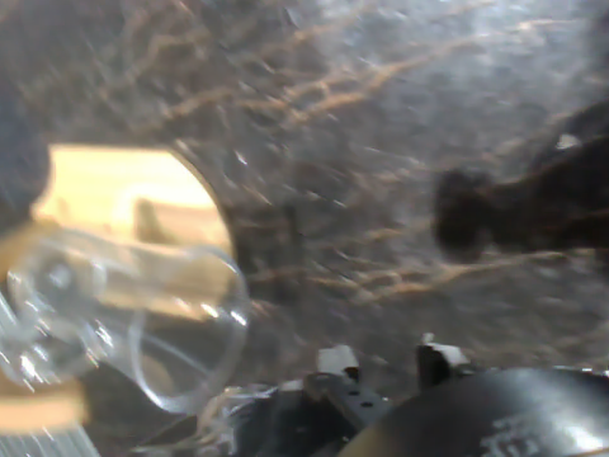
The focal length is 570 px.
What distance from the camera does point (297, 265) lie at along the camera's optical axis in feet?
1.517

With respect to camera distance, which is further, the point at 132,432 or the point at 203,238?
the point at 132,432

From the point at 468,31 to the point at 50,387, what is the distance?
314 mm

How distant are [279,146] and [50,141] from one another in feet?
0.714

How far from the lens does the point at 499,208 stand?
0.387 m

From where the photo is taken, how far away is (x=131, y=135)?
1.523 feet

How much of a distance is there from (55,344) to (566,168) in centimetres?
32.1

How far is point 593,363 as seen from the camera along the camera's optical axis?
0.411 meters

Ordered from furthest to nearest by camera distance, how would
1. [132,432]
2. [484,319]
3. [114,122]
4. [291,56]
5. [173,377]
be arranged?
[132,432]
[114,122]
[484,319]
[291,56]
[173,377]

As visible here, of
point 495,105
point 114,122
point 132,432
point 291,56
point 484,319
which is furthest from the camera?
point 132,432

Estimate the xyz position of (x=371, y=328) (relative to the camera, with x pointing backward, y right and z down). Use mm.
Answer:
(-463, 53, 80)

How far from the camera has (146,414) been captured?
2.005 ft

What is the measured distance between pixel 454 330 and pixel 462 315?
0.015m

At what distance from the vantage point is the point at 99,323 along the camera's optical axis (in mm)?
325

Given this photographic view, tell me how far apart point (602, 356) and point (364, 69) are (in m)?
0.256

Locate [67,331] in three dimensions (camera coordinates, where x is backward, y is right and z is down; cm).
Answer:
(-32.3, -13.5, 5.9)

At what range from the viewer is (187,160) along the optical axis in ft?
1.496

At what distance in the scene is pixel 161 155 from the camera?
18.02 inches

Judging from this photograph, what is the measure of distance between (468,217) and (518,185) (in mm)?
38

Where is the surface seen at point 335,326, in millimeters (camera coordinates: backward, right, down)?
(-475, 26, 81)

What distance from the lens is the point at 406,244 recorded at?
42.1 centimetres

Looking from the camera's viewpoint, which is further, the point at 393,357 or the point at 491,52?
the point at 393,357

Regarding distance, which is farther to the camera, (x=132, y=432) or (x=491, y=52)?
(x=132, y=432)
